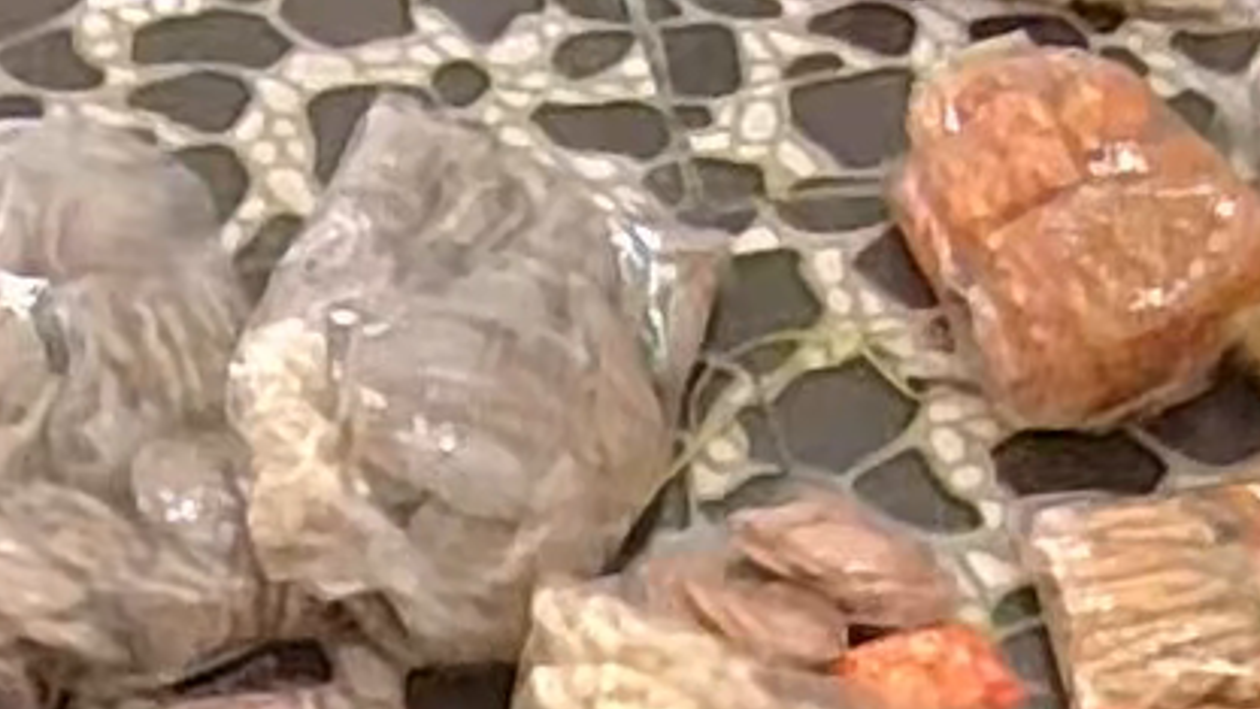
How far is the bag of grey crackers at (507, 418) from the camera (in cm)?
99.5
